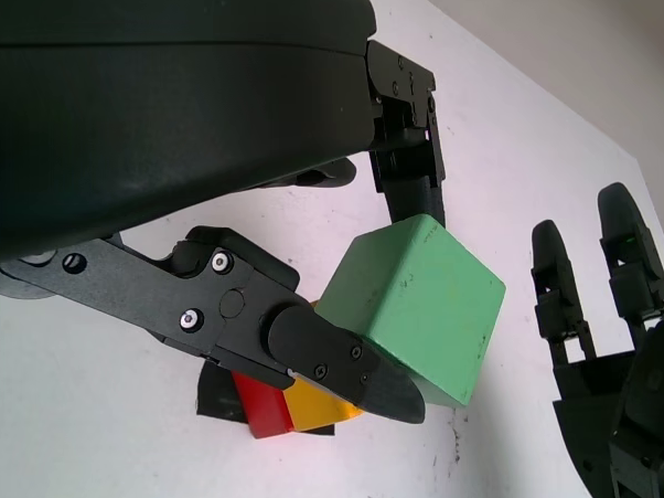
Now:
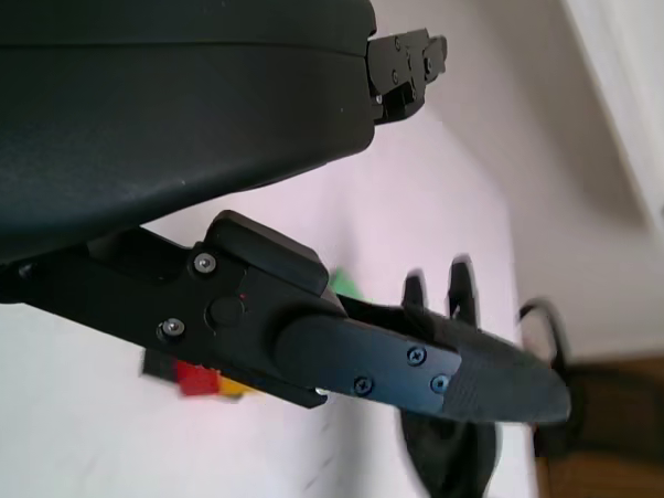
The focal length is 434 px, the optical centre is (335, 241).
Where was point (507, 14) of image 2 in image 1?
out of view
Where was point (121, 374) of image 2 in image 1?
[168, 416]
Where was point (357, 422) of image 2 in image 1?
[497, 438]
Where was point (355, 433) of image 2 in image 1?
[497, 453]
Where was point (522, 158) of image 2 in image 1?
[640, 75]
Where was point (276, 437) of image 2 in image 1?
[389, 473]
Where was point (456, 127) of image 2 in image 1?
[542, 61]
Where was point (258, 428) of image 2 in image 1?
[363, 464]
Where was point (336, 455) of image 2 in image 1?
[478, 486]
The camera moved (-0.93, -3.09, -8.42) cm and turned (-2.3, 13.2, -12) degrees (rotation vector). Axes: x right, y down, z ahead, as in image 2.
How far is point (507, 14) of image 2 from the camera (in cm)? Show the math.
In image 1: out of view, so can't triangulate
Estimated depth: about 55.0 cm
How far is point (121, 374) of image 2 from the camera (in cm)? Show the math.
In image 1: (168, 416)
Lens distortion: small
Corrected for the turn = (168, 416) rotated by (2.3, -13.2, 12) degrees = (7, 364)
Disparity in x = 7 - 121 = -114 px
Pixels from centre = 7 - 335 = -328 px
Depth = (focal length * move right - pixels from centre * move ahead) / disparity = (434 * (-0.93) - (-328) * (-8.42)) / (-114) = (-403.62 - 2761.76) / (-114) = -3165.38 / (-114) = 27.8 cm
